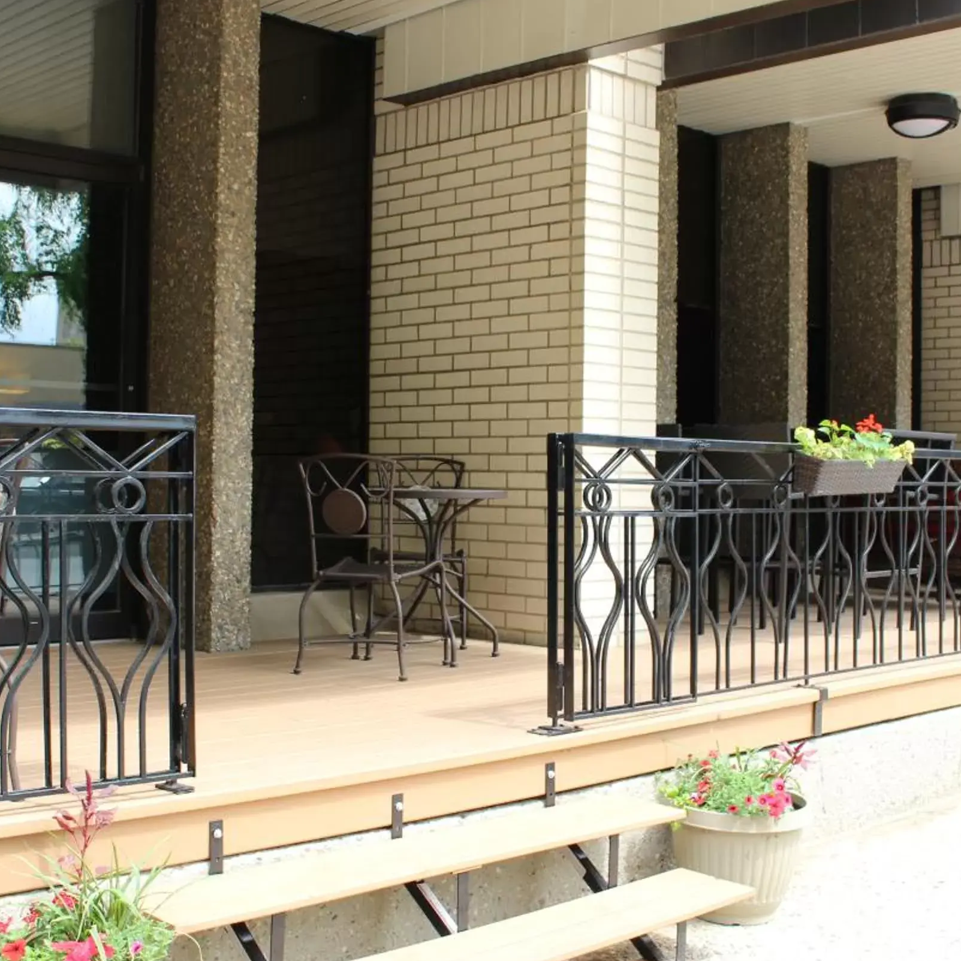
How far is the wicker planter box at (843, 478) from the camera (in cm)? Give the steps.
Edges: (793, 474), (899, 480)
Actual span ≈ 37.8 cm
Span in pixels = √((899 − 793)² + (480 − 474)²) = 106 px
Focal length ≈ 1400 px
Distance = focal length × actual span ÷ span in pixels = 1400 × 37.8 ÷ 106 = 499.2 cm
